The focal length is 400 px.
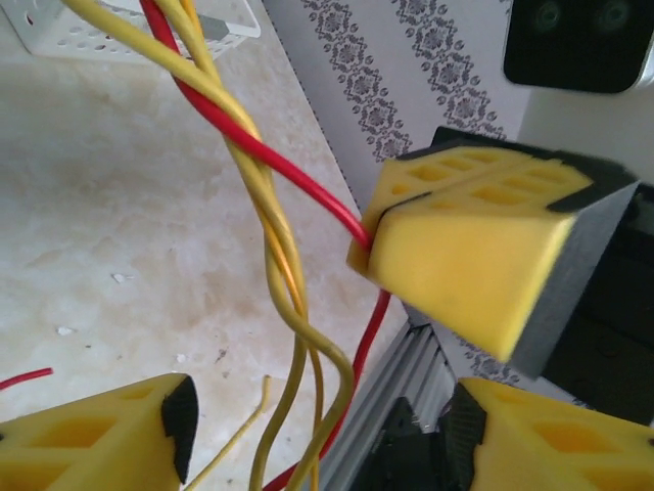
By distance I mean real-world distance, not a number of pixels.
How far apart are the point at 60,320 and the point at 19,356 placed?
0.029 m

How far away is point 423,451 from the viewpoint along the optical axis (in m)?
0.422

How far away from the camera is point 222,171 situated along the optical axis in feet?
1.351

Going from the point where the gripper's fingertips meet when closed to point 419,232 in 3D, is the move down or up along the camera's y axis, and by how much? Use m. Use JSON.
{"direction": "up", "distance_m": 0.037}

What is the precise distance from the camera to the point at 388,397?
0.522 m

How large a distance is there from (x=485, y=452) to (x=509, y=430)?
0.010 m

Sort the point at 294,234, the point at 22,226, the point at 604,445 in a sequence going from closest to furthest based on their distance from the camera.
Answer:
the point at 604,445
the point at 22,226
the point at 294,234

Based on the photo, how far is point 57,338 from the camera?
0.233m

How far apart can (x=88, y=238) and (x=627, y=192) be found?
0.290 m

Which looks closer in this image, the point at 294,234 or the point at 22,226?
the point at 22,226

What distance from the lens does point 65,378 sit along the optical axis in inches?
9.01

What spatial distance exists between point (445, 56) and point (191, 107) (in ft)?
1.370

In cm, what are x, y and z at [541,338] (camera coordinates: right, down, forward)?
(5.3, 2.1, 9.6)

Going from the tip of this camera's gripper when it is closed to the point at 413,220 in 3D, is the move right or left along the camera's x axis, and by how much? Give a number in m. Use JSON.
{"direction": "right", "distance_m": 0.018}

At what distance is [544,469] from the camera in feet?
0.186

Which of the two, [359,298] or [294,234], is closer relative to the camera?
[294,234]

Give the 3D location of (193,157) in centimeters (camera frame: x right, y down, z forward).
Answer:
(-12.1, -8.8, 38.5)

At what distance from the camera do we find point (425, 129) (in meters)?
0.657

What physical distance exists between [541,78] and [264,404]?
30.9cm

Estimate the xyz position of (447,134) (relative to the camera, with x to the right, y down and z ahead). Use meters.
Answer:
(0.049, -0.044, 0.154)

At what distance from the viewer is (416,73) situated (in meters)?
0.643

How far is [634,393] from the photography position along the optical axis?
10.9cm

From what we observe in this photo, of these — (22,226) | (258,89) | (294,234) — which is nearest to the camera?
(22,226)

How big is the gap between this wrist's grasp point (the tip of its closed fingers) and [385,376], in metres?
0.482

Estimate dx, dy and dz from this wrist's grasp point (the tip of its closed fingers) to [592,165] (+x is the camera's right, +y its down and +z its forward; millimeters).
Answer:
(74, -57, 16)

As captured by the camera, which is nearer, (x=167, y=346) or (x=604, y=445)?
(x=604, y=445)
